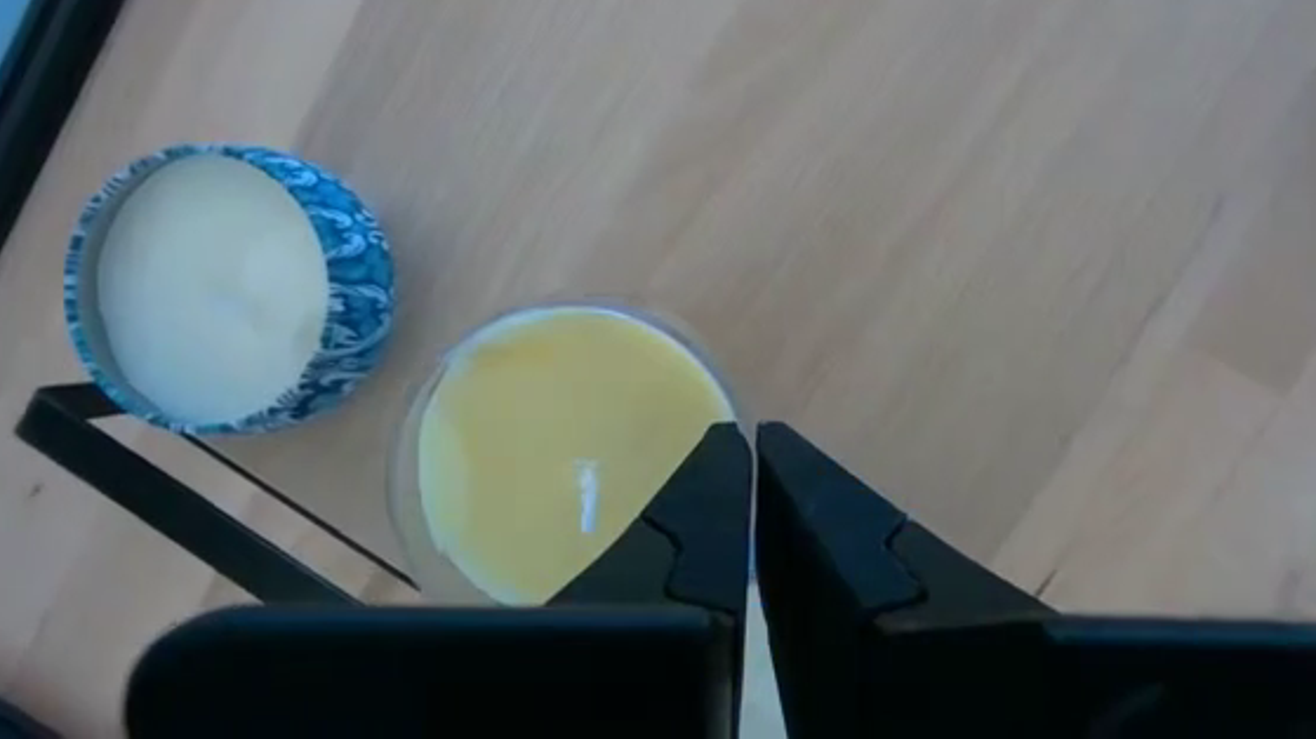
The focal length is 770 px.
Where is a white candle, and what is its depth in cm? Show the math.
Pixel: (213, 288)
Opposite edges: (170, 163), (253, 413)
Size in pixels = √((253 − 170)² + (413 − 163)²) = 263 px
Actual size ≈ 5.4 cm
Distance from the camera = focal length × actual size / size in pixels = 770 × 5.4 / 263 = 15.8 cm
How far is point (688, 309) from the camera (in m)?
0.180
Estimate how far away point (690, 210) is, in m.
0.179
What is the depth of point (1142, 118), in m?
0.173
